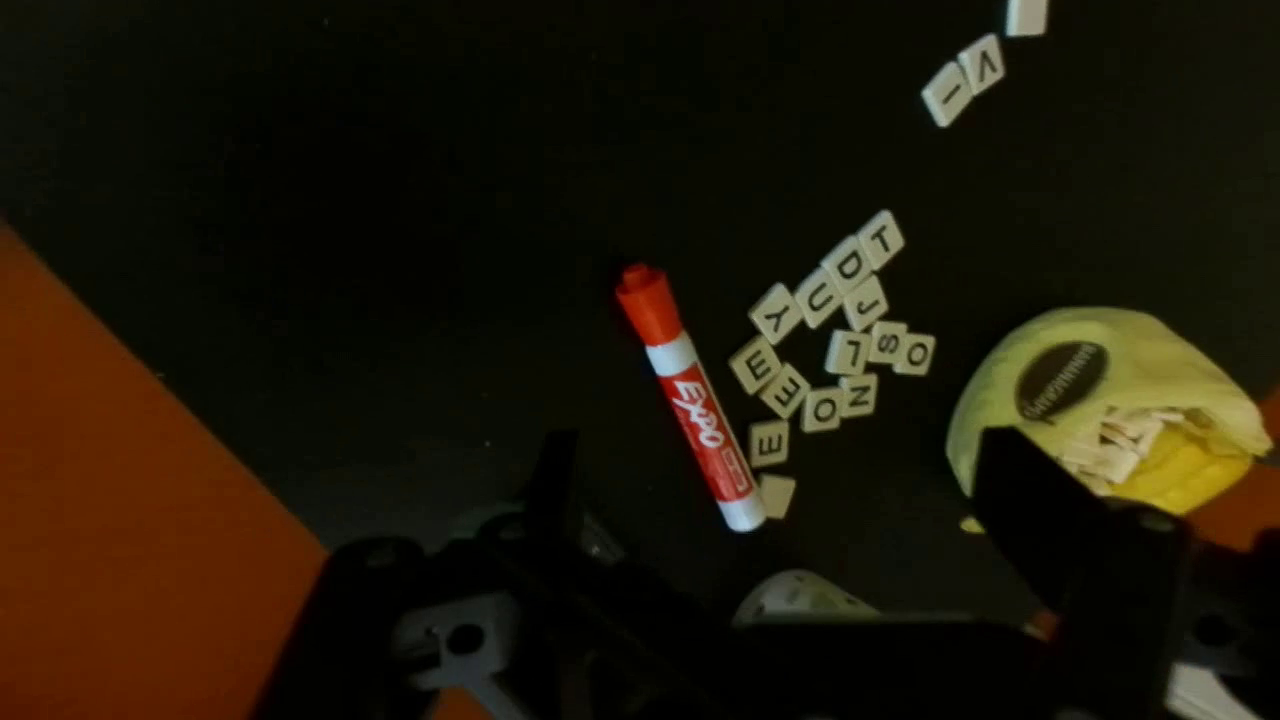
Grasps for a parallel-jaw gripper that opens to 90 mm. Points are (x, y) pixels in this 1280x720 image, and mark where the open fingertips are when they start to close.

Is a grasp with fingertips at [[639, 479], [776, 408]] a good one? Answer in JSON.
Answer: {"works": true}

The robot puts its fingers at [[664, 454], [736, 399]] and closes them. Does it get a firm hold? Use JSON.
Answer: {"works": true}

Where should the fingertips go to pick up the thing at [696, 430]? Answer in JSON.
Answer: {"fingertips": [[653, 436], [732, 383]]}

